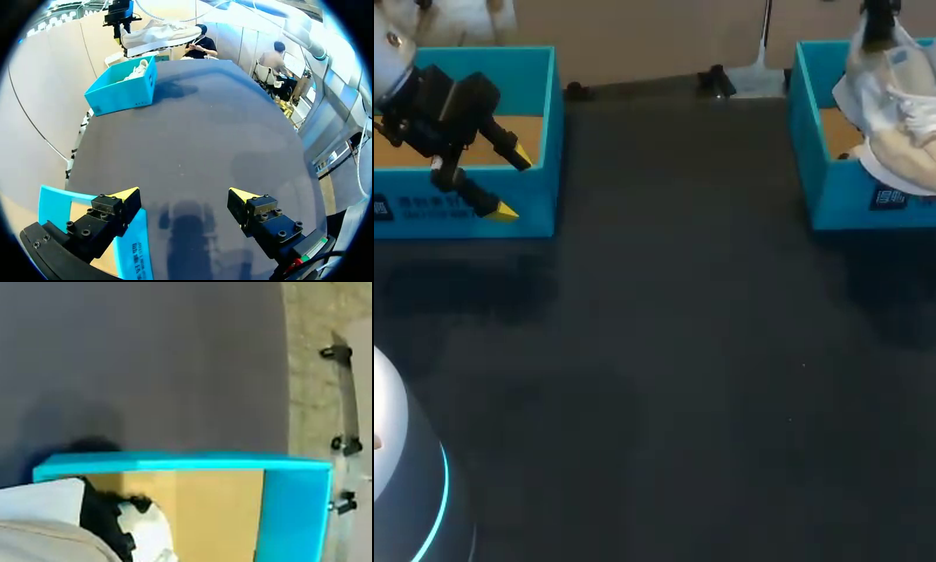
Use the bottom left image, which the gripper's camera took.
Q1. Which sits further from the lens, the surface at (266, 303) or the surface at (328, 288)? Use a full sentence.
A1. Between the surface at (328, 288) and the surface at (266, 303), the one lying at greater depth is the surface at (328, 288).

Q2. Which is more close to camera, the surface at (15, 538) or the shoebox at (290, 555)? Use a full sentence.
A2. Of the surface at (15, 538) and the shoebox at (290, 555), the camera is closer to the surface at (15, 538).

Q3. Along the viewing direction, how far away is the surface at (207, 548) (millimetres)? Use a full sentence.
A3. Looking through the camera, the surface at (207, 548) is about 397 millimetres away.

